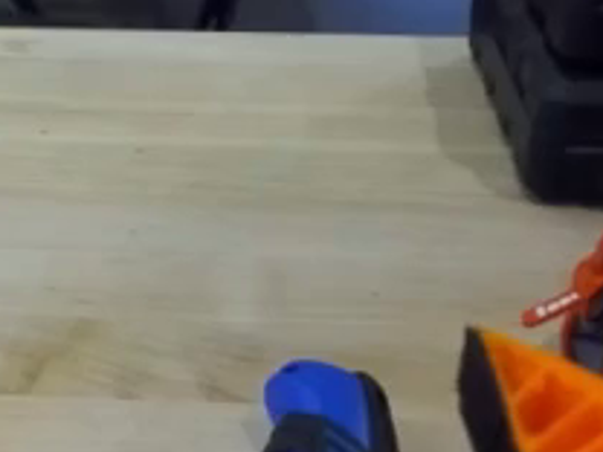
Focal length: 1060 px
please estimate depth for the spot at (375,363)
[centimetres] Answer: about 41.8 cm
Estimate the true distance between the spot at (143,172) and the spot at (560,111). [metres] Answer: about 0.196 m
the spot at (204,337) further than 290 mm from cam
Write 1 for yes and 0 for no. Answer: 1
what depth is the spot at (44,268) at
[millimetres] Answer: about 455 mm
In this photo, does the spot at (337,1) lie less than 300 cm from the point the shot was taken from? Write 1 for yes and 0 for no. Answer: 1
